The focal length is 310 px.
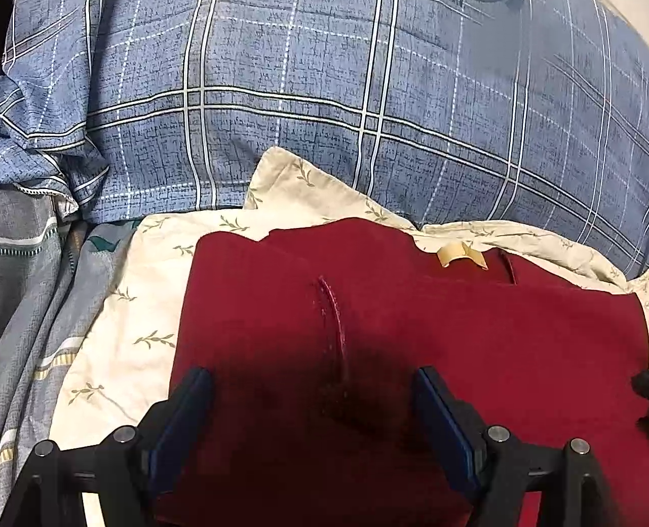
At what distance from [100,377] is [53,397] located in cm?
3.6

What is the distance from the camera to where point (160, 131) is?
0.222 metres

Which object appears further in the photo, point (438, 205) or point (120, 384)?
point (438, 205)

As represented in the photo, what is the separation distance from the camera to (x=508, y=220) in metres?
0.285

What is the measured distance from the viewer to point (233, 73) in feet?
0.683

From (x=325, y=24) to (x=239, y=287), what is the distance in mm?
225

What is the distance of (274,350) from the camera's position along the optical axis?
0.117 metres

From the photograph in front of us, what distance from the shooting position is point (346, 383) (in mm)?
110

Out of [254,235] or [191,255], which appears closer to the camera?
[191,255]

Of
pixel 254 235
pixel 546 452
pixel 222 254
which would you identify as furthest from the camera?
pixel 254 235

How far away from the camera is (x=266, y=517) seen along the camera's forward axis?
0.245ft

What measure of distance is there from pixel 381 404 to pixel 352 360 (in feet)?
0.067

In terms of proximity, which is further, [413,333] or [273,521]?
[413,333]

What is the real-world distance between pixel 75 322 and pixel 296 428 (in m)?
0.156

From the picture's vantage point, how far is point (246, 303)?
0.131 meters

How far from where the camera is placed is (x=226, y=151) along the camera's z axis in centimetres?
23.7

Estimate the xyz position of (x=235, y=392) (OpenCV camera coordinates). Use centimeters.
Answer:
(-3.3, 4.7, 10.5)

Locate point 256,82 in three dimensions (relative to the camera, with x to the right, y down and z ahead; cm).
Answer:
(-5.3, -14.5, 21.6)

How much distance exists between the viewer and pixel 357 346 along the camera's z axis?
0.121m

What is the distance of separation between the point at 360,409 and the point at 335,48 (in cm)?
25.4

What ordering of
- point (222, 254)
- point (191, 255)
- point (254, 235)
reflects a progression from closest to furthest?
point (222, 254) < point (191, 255) < point (254, 235)

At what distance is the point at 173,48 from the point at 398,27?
19.0 centimetres

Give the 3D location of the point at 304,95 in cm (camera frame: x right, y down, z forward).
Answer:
(-1.5, -13.4, 22.3)
